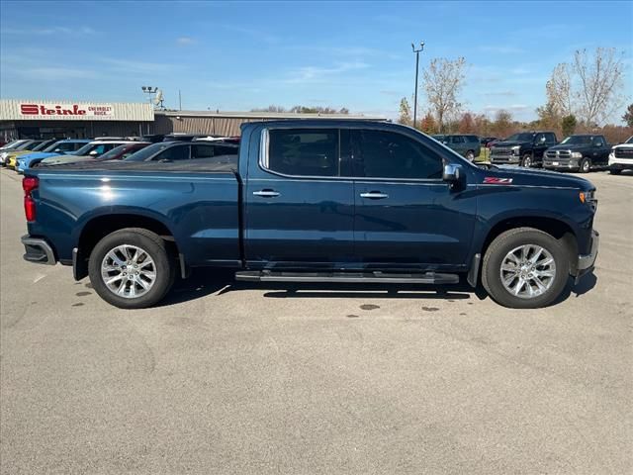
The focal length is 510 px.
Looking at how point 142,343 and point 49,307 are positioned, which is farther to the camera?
point 49,307

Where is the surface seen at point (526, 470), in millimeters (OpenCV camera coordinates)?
(1138, 1262, 2740)

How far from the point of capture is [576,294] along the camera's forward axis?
5758mm

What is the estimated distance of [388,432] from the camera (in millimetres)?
3092

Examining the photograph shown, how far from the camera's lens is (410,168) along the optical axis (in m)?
5.16

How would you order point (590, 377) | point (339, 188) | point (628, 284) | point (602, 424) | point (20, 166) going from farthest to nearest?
point (20, 166), point (628, 284), point (339, 188), point (590, 377), point (602, 424)

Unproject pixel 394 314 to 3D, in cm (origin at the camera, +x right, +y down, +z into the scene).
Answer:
(78, 77, 509)

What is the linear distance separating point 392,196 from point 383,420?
2.43m

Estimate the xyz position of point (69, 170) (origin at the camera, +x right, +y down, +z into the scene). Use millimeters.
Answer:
(-2574, -696, 5277)

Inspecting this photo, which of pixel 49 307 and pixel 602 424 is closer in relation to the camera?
pixel 602 424

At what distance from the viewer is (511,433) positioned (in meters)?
3.07

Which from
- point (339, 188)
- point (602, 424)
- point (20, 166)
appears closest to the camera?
point (602, 424)

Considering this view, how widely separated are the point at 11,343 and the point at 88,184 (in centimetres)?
167

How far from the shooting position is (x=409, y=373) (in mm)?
3836

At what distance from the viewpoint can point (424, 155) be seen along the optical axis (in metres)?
5.16

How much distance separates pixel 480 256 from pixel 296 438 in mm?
2987

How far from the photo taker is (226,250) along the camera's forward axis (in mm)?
5234

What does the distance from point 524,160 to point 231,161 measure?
911 inches

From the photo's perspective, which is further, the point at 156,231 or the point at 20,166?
the point at 20,166

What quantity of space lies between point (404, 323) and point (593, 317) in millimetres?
1926

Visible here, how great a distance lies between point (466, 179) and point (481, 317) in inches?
54.3

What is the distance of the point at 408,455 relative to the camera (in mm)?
2873

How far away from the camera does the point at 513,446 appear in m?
2.94
